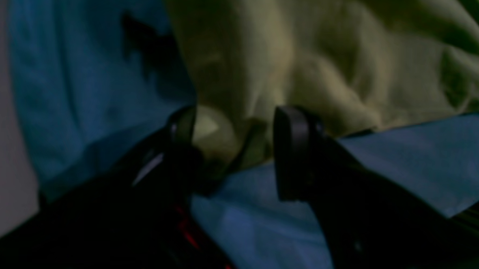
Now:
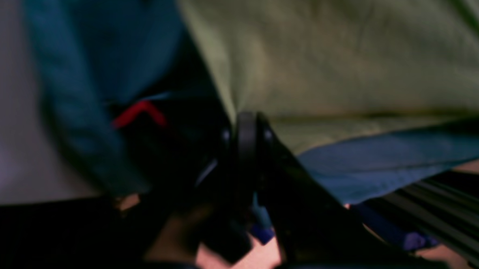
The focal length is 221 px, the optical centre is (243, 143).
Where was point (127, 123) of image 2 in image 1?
moved
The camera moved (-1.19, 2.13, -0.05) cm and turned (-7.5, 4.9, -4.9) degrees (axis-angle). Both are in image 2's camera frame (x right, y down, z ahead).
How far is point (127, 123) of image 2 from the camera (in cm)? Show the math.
Match in image 1: it moved, so can't triangulate
Depth by eye ≈ 10.5 cm
